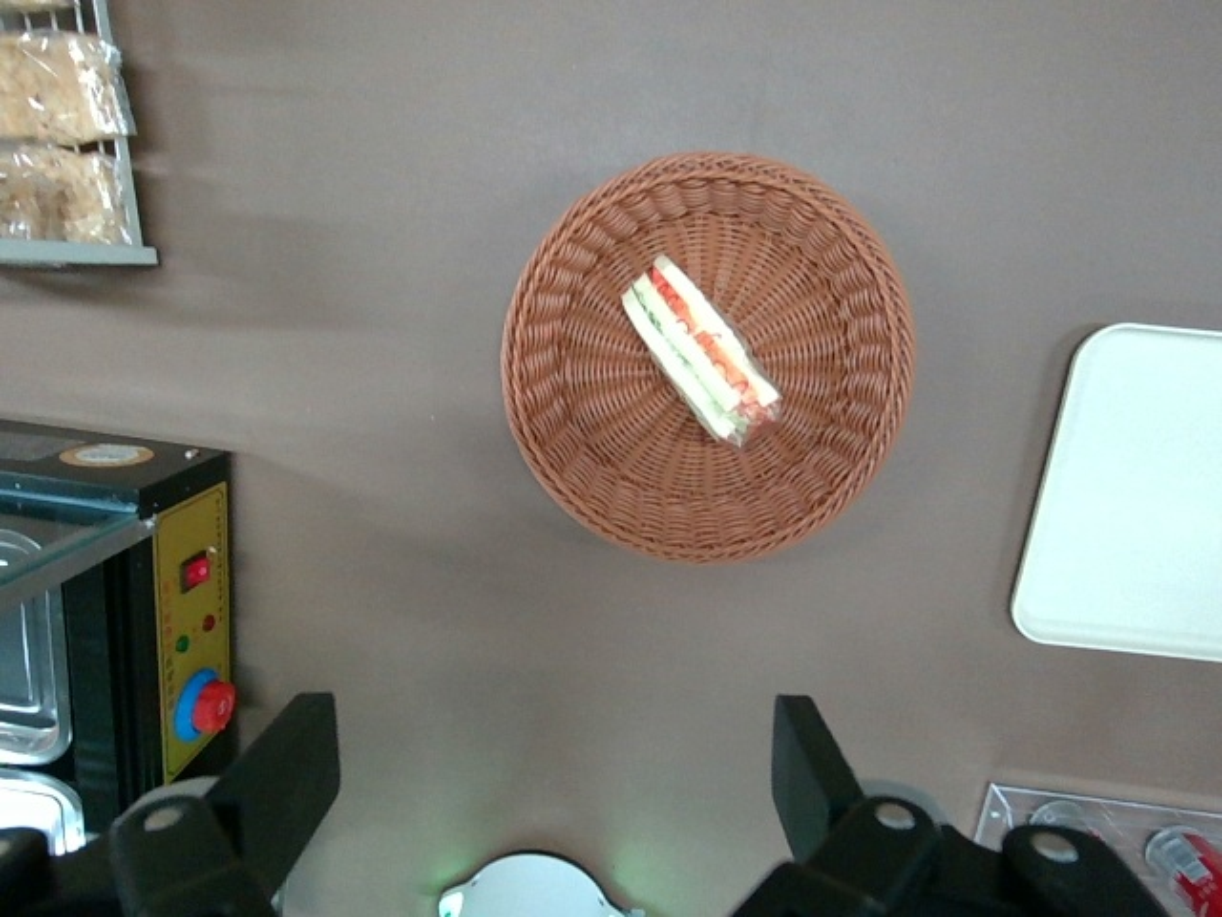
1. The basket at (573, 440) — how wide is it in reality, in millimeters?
292
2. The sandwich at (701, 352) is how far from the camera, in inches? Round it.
19
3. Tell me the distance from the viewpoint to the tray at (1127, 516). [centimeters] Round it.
59
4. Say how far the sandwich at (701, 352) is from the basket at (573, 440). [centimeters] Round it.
14
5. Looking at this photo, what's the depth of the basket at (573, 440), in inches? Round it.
23
